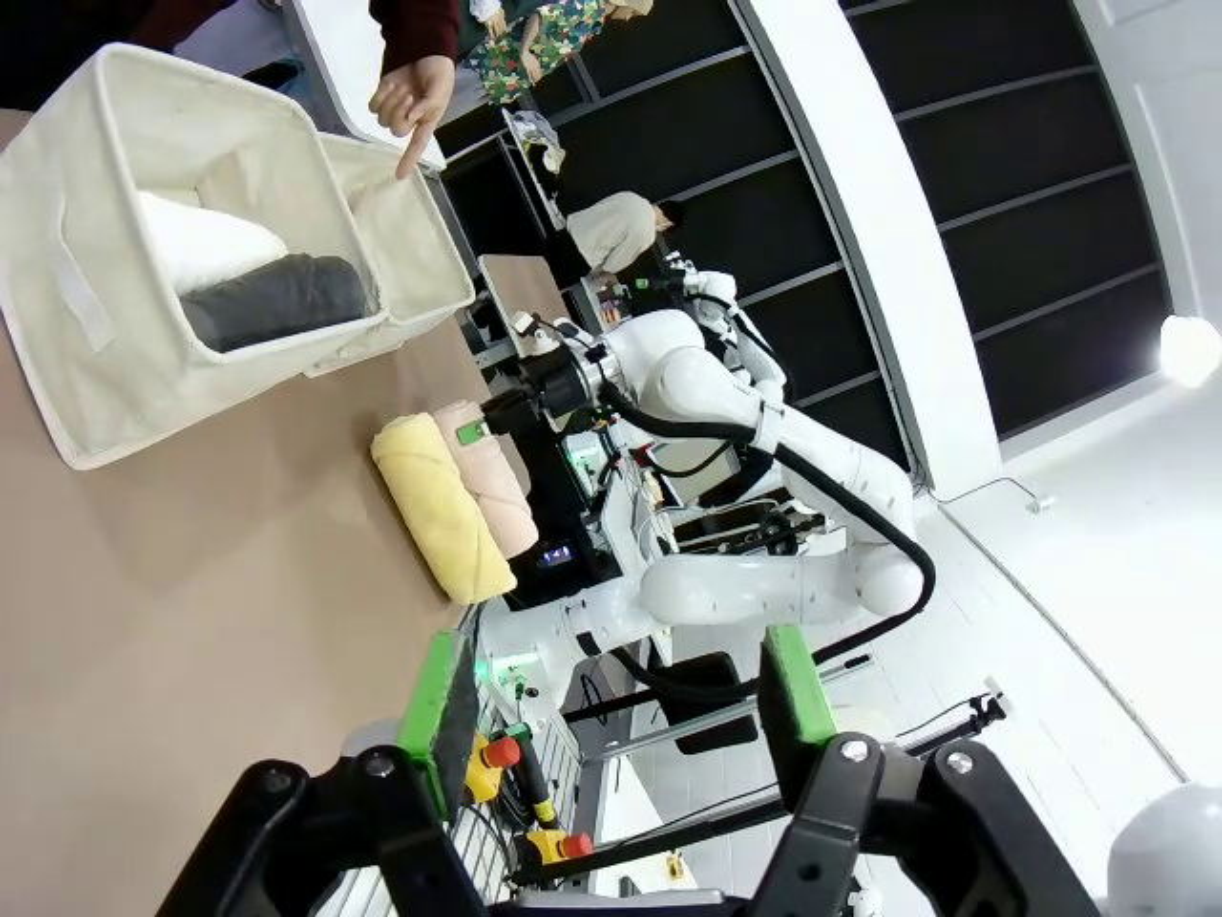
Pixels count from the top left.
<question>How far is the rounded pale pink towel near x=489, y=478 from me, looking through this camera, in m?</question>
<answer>About 0.875 meters.</answer>
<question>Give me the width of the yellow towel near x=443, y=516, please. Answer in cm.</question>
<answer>Approximately 7.4 centimeters.</answer>
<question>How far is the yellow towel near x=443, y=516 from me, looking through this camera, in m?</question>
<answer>Close to 0.713 meters.</answer>
